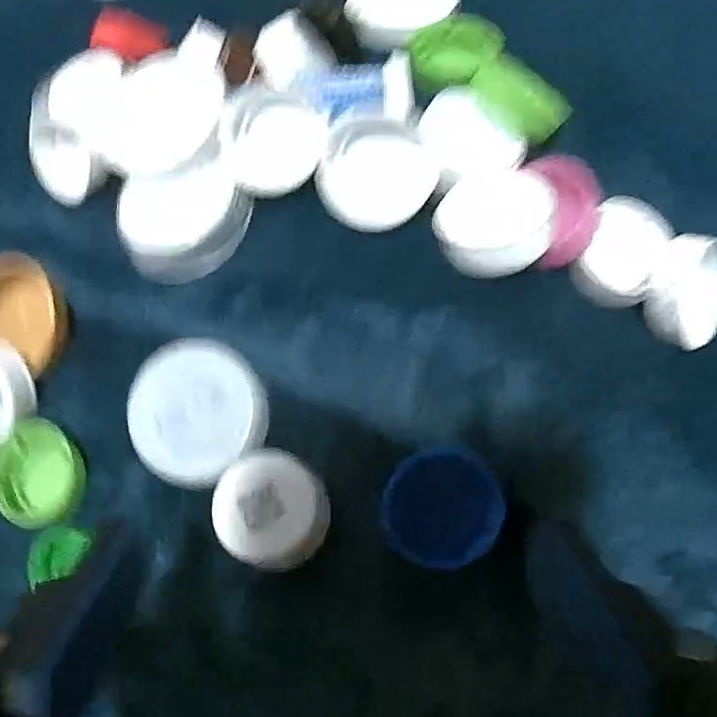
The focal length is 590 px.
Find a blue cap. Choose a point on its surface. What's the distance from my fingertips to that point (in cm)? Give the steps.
Where the fingertips would meet: pixel (338, 542), depth ≈ 12.9 cm
Blue cap: pixel (440, 505), depth ≈ 13.8 cm
Ahead = object depth − fingertip depth = 13.8 − 12.9 = 0.9 cm
Right of the fingertips ≈ 2.5 cm
Down from the fingertips ≈ -0.6 cm
Distance = √(ahead² + right² + down²) = √(0.9² + 2.5² + (-0.6)²) = 2.7 cm
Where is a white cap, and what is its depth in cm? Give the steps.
Pixel: (269, 510)
Edges: (227, 469), (313, 554)
Apparent span = √((313 − 227)² + (554 − 469)²) = 121 px
True span ≈ 3.1 cm
Depth = focal length × true span / apparent span = 590 × 3.1 / 121 = 15.1 cm
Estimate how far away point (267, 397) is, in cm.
15.9
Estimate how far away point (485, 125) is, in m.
0.15
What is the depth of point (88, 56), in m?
0.18
